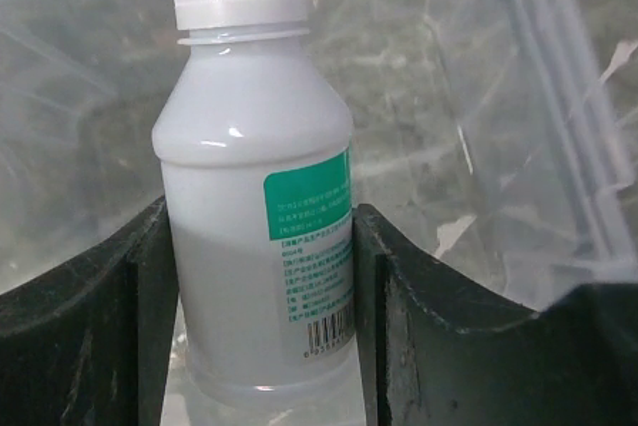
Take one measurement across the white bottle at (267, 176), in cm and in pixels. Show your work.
True span ≈ 4.0 cm
Edge pixels: (164, 177), (349, 176)
Span in pixels = √((349 - 164)² + (177 - 176)²) = 185 px
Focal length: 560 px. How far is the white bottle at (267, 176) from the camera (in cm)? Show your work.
Depth = focal length · true span / span in pixels = 560 · 4.0 / 185 = 12.1 cm
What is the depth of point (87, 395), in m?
0.075
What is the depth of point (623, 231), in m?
0.259
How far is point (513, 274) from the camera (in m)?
0.263
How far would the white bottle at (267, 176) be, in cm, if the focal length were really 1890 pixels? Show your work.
Depth = focal length · true span / span in pixels = 1890 · 4.0 / 185 = 40.9 cm
